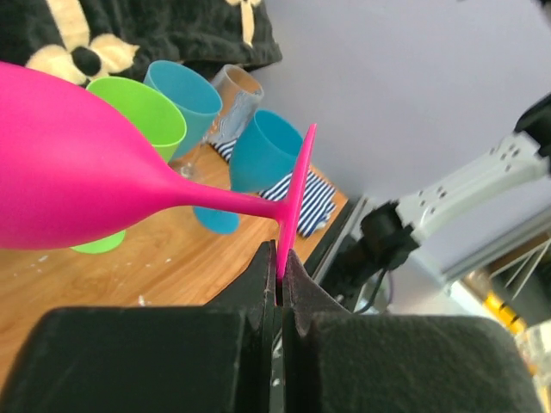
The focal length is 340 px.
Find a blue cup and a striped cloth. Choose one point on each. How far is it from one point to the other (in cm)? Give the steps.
Blue cup: pixel (182, 85), depth ≈ 37.8 cm
Striped cloth: pixel (316, 210), depth ≈ 65.0 cm
Gap in the image plane ≈ 22.8 cm
Depth gap = 65.0 − 37.8 = 27.2 cm
Total distance = √(gap in the image plane² + depth gap²) = √(22.8² + 27.2²) = 35.5 cm
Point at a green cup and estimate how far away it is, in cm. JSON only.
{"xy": [151, 112], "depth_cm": 31.7}
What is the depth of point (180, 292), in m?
0.386
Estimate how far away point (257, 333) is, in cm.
4.5
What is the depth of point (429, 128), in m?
0.742
